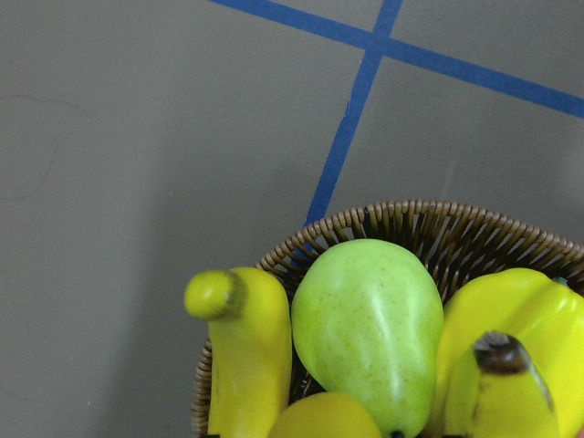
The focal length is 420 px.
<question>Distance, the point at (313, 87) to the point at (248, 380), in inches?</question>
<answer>Around 6.4 inches.</answer>
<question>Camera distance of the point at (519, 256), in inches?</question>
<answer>Around 8.4 inches.</answer>
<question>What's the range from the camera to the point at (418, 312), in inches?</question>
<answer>Around 7.2 inches.</answer>
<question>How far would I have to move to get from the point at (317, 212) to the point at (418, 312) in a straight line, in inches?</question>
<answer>Around 3.6 inches.</answer>
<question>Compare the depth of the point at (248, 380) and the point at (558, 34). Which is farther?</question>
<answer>The point at (558, 34).</answer>
